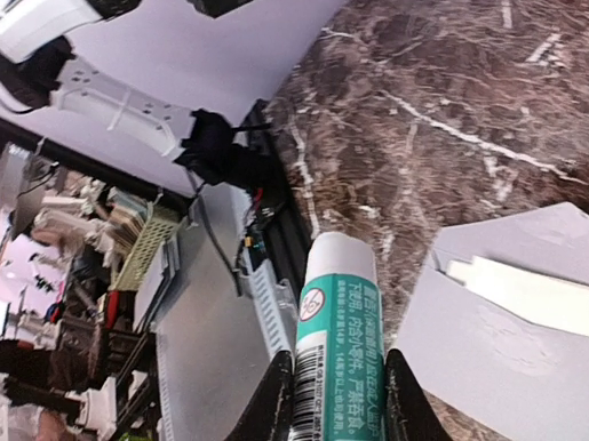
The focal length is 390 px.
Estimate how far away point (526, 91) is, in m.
0.311
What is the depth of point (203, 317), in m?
0.594
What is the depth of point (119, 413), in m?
0.713
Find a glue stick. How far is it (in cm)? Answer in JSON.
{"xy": [339, 375], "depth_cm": 7.9}
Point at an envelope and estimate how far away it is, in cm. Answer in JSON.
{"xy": [536, 383], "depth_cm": 21.2}
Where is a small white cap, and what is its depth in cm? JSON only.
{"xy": [336, 253], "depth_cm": 11.2}
